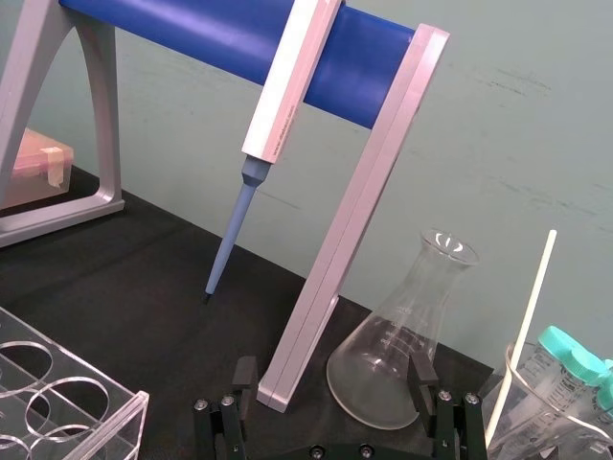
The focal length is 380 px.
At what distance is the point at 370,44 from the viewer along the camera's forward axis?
241 mm

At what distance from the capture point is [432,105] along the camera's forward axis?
22.51 inches

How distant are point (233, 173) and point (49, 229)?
0.409 m

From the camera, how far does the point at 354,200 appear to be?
246mm

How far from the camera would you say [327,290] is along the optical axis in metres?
0.257

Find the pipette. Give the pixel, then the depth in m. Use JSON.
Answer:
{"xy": [276, 121], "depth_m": 0.229}

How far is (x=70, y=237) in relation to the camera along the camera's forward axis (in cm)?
37.2

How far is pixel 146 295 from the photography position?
1.108 feet

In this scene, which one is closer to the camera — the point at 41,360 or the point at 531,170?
the point at 41,360

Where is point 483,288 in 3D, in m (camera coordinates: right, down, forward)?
(0.290, 0.089, 0.631)

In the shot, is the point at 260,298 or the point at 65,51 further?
the point at 65,51

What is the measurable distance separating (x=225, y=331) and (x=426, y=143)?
1.415ft

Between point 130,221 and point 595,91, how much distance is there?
0.620 metres

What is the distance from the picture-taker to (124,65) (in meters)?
0.742

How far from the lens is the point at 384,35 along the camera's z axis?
240 millimetres

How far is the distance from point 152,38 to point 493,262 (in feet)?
1.863

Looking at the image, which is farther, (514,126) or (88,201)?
(514,126)

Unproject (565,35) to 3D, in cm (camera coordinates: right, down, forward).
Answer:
(33.8, -26.5, 49.5)
